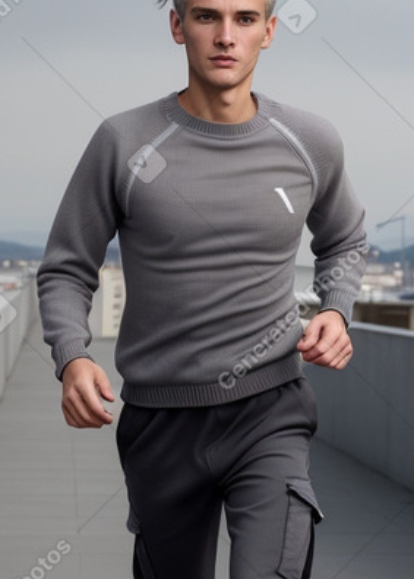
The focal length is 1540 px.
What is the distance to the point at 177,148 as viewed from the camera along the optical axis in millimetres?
3204

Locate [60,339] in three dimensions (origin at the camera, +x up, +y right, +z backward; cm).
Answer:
(-11, -31, -324)

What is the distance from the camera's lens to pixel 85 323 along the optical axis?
3.35 meters

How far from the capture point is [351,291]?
3.43m

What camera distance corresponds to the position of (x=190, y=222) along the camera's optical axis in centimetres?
315

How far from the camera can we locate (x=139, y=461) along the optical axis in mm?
3244

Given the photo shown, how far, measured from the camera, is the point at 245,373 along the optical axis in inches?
124

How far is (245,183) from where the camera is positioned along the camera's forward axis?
10.5ft

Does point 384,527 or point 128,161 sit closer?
point 128,161

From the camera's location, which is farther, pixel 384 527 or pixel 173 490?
pixel 384 527

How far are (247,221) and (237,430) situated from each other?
43 cm

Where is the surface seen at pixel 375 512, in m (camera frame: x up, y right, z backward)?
(-1.21, 0.91, -8.39)

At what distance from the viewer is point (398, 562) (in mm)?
6906

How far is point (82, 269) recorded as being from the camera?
335cm

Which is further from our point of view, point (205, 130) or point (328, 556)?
point (328, 556)

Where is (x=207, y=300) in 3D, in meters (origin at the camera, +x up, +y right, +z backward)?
(-0.02, 0.00, -3.16)

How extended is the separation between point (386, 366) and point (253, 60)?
696 cm

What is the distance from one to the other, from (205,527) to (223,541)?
4218 mm

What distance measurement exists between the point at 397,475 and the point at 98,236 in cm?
658

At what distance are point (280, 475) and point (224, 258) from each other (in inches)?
18.0

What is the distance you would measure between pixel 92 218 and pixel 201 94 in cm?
35
